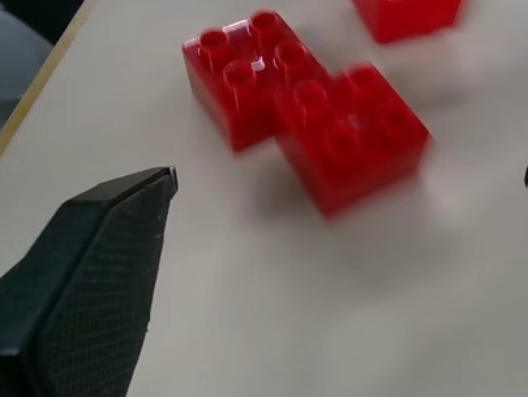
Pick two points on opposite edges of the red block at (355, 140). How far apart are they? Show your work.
True span ≈ 3.4 cm
Endpoints: (324, 80), (379, 188)
Span in pixels = √((379 - 324)² + (188 - 80)²) = 121 px
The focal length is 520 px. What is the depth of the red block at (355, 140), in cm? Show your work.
Distance from the camera = focal length · true span / span in pixels = 520 · 3.4 / 121 = 14.6 cm
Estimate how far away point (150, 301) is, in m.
0.088
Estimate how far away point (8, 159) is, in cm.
15.5
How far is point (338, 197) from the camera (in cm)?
13.7
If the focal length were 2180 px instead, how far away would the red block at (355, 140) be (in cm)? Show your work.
Distance from the camera = focal length · true span / span in pixels = 2180 · 3.4 / 121 = 61.3 cm
